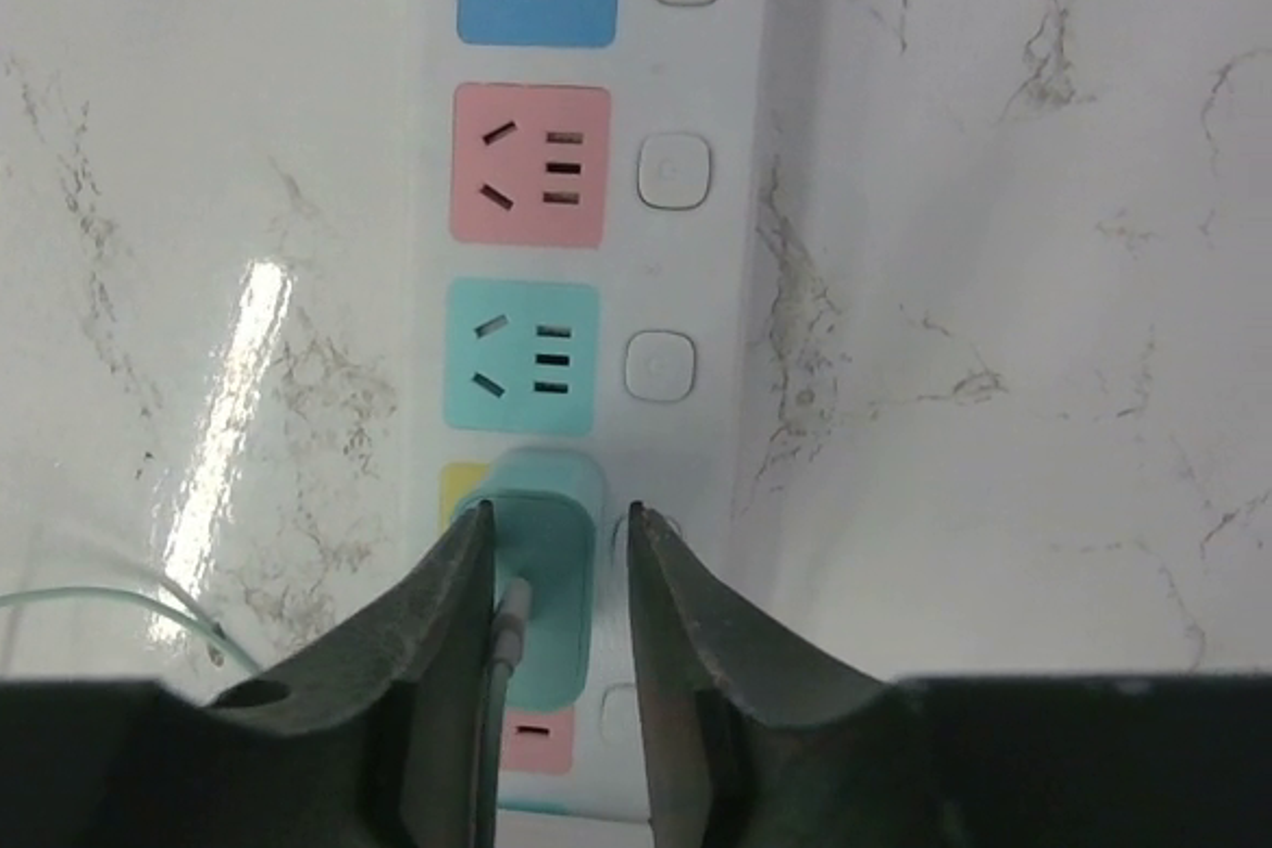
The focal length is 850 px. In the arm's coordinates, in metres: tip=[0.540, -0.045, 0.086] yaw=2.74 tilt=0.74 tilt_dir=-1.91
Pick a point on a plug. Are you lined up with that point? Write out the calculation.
Plug: at (555, 629)
Where the gripper would land if lowered vertically: (563, 520)
Error right in the image ≈ -0.002 m
Error up in the image ≈ -0.019 m
Image right, in the arm's axes = (cos(yaw), sin(yaw)) = (cos(2.74), sin(2.74)) = (-0.920, 0.391)
Image up, in the arm's axes = (-sin(yaw), cos(yaw)) = (-0.391, -0.920)
Move = error right × image right + error up × image up = -0.002 × (-0.920, 0.391) + (-0.019) × (-0.391, -0.920) = (0.009, 0.017) m
New position = tip + move = (0.540, -0.045) + (0.009, 0.017) = (0.549, -0.028) m
Distance to move = √(0.009² + 0.017²) = 0.019 m
Lined up (within 0.02 m)? 0.019 < 0.02, so yes
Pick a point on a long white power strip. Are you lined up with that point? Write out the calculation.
Long white power strip: at (718, 85)
Where the gripper would land if lowered vertically: (563, 520)
Error right in the image ≈ 0.031 m
Error up in the image ≈ 0.085 m
Image right, in the arm's axes = (cos(yaw), sin(yaw)) = (cos(2.74), sin(2.74)) = (-0.920, 0.391)
Image up, in the arm's axes = (-sin(yaw), cos(yaw)) = (-0.391, -0.920)
Move = error right × image right + error up × image up = 0.031 × (-0.920, 0.391) + 0.085 × (-0.391, -0.920) = (-0.062, -0.066) m
New position = tip + move = (0.540, -0.045) + (-0.062, -0.066) = (0.478, -0.111) m
Distance to move = √((-0.062)² + (-0.066)²) = 0.091 m
Lined up (within 0.02 m)? 0.091 ≥ 0.02, so no
